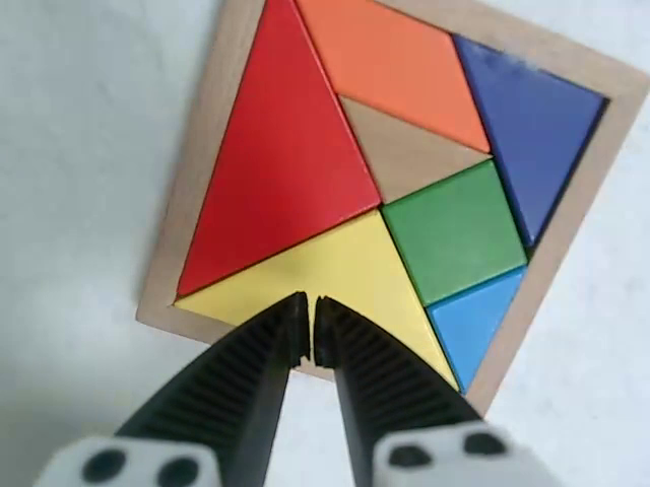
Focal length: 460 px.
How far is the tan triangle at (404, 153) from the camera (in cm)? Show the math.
True size: about 2.3 cm
Opposite edges: (384, 202), (415, 127)
Size in the image = sqrt((415 - 384)^2 + (202 - 127)^2) = 81 px
Depth = focal length * true size / size in the image = 460 * 2.3 / 81 = 13.1 cm
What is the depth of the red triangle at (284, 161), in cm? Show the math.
True size: about 4.7 cm
Opposite edges: (223, 143), (376, 190)
Size in the image = sqrt((376 - 223)^2 + (190 - 143)^2) = 160 px
Depth = focal length * true size / size in the image = 460 * 4.7 / 160 = 13.5 cm
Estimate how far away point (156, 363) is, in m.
0.15
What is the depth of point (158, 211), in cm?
14.1
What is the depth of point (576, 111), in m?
0.13
